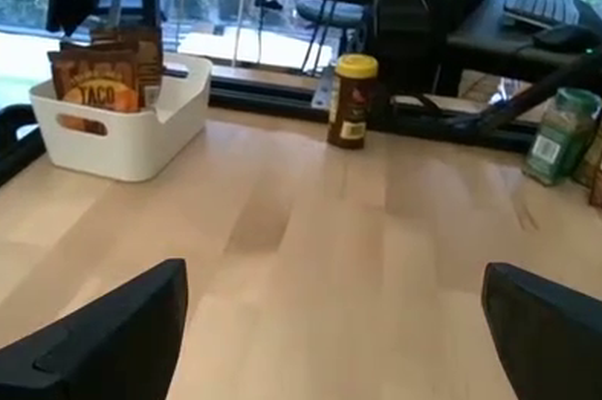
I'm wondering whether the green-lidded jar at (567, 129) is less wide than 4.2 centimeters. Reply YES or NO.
NO

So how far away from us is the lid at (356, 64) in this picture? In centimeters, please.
57.0

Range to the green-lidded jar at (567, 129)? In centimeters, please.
54.8

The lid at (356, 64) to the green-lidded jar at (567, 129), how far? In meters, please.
0.245

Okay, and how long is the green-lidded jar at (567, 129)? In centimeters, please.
11.1

